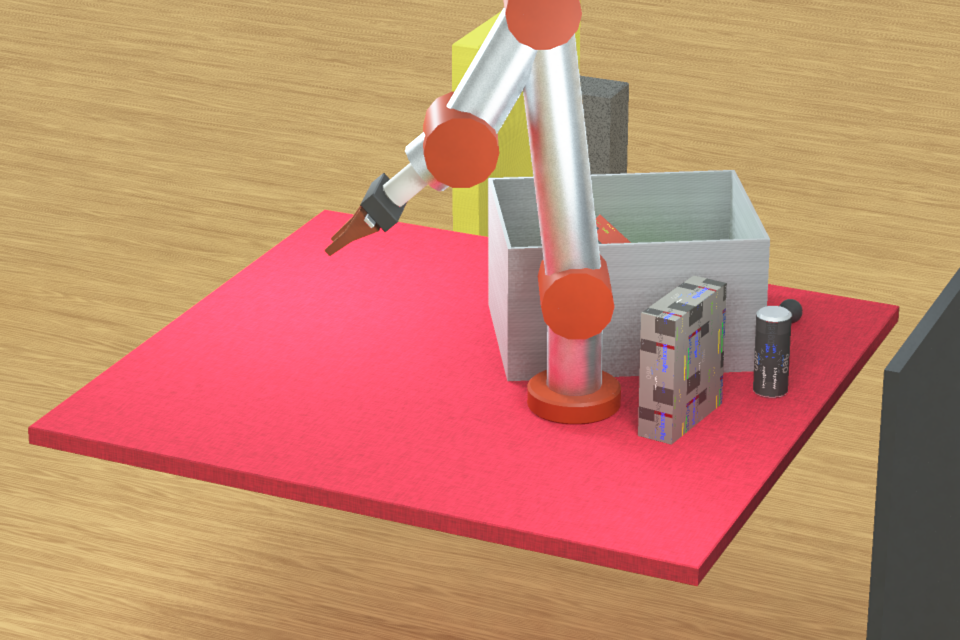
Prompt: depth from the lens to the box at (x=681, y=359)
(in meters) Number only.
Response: 3.93

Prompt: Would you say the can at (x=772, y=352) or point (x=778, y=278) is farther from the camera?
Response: point (x=778, y=278)

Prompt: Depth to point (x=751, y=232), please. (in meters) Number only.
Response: 4.23

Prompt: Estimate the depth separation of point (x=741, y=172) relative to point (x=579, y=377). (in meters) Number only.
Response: 2.94

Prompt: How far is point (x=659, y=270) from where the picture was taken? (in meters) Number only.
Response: 4.12

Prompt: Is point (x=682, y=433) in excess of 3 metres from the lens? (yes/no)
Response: Yes.

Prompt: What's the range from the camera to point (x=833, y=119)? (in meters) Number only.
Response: 7.34

